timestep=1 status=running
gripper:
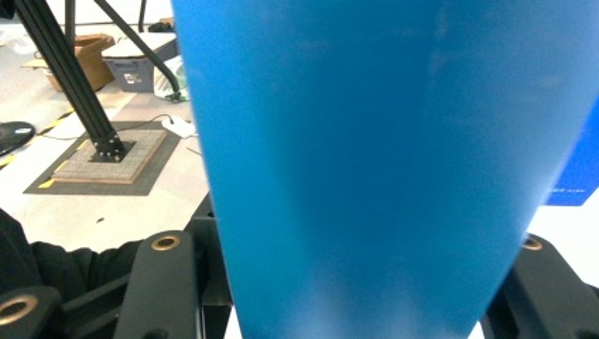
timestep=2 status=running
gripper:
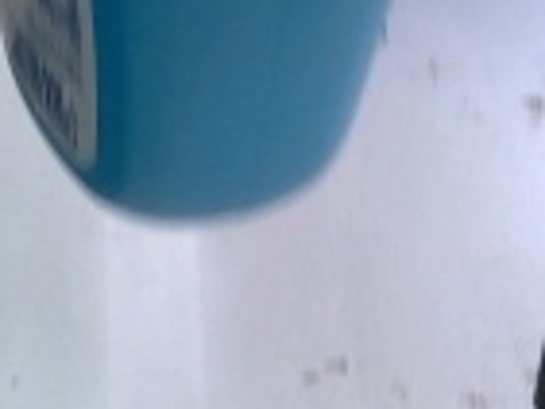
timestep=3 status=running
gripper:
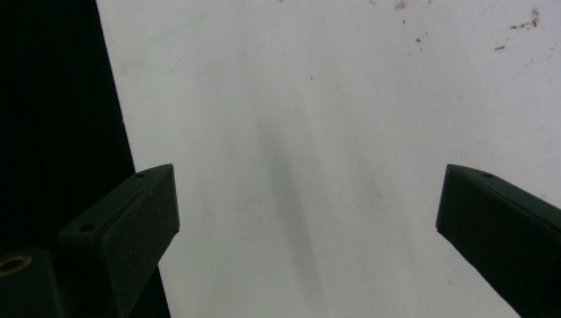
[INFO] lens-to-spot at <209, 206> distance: 176 millimetres.
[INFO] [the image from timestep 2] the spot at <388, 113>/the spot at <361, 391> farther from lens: The spot at <388, 113>.
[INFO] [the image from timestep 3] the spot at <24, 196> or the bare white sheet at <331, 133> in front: The bare white sheet at <331, 133>.
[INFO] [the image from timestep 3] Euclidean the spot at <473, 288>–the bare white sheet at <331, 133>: 111 millimetres.
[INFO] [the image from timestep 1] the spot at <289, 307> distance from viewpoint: 66 millimetres.
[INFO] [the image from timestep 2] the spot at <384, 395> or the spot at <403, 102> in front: The spot at <384, 395>.
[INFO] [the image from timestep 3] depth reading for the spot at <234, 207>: 174 millimetres.
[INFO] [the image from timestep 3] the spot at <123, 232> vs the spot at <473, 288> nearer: The spot at <123, 232>.
